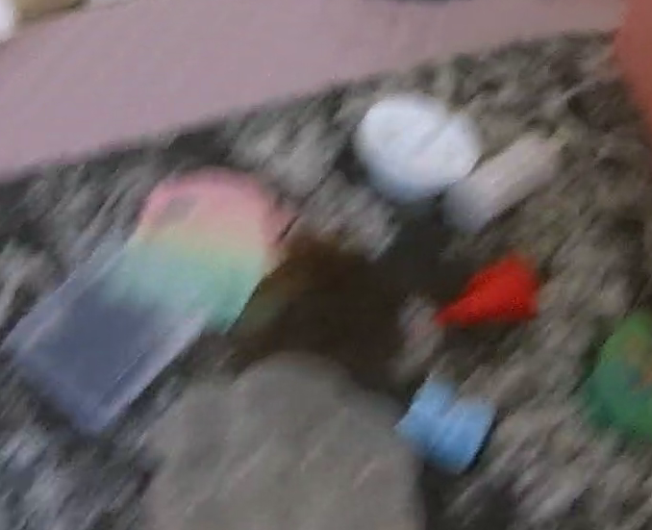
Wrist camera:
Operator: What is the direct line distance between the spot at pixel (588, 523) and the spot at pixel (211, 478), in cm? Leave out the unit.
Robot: 16.8
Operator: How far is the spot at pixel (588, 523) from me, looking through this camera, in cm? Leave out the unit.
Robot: 24.8
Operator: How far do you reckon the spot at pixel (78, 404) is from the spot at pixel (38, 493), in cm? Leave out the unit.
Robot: 4.1
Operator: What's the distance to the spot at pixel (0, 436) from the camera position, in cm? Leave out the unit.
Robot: 23.0
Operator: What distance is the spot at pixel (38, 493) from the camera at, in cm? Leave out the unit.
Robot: 21.8
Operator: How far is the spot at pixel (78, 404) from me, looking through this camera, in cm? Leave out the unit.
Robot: 24.1
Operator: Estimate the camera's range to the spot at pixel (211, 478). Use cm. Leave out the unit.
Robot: 23.7
